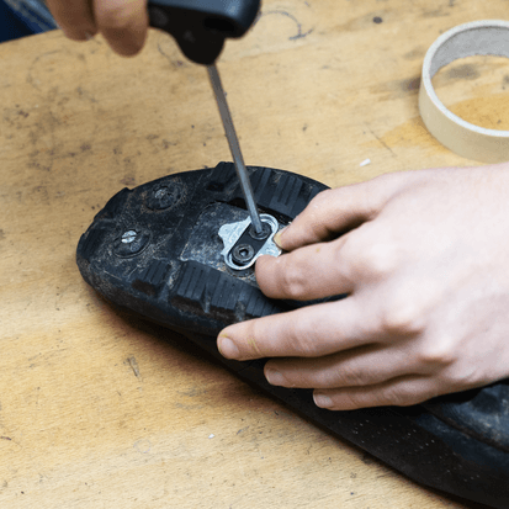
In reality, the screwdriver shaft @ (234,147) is 0.4 centimetres wide.
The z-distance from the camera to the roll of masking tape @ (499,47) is 52.6 centimetres.
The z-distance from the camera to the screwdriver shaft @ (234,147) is 39.4 centimetres.
